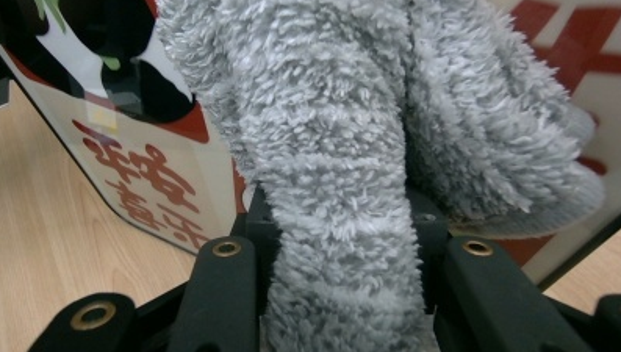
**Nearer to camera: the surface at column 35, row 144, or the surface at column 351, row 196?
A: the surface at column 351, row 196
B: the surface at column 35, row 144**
A

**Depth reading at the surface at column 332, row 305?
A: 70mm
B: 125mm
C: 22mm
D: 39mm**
A

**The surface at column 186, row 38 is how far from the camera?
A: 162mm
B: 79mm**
B

